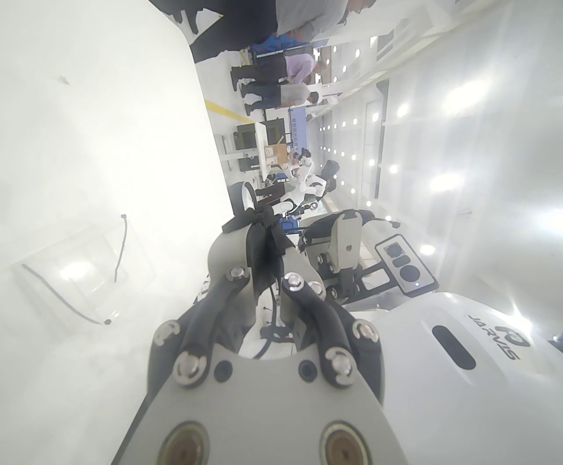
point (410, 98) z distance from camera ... 3.89 m
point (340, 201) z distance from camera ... 6.26 m
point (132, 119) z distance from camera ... 0.34 m
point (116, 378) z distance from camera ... 0.26 m
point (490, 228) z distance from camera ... 2.83 m
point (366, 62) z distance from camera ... 4.65 m
